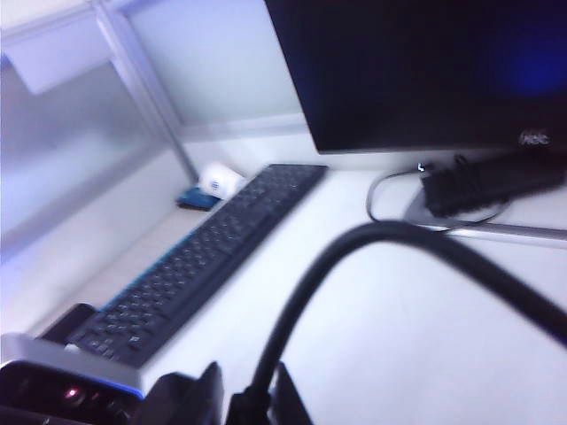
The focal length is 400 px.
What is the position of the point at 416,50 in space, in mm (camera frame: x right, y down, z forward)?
(129, -162, 408)

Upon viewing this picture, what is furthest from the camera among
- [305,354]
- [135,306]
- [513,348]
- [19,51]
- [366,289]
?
[19,51]

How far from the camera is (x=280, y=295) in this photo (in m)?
0.481

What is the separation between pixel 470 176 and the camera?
0.495 meters

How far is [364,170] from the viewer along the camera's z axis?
66.0cm

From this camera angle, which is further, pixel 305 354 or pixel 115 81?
pixel 115 81

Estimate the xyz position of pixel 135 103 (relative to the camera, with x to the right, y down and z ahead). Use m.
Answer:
(-0.325, -0.229, 0.857)

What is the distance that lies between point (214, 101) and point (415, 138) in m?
0.459

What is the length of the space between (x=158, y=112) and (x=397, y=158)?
53.6 centimetres

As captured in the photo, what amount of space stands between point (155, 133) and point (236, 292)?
20.64 inches

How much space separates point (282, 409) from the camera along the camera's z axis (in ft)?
0.257

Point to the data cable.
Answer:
[267,372]

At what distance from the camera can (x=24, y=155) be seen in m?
0.709

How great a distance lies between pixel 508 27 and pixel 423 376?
307 mm

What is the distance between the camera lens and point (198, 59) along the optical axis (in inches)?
29.58

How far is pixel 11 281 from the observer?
0.690 metres

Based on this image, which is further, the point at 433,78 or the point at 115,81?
the point at 115,81

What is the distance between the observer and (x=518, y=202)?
46.5cm
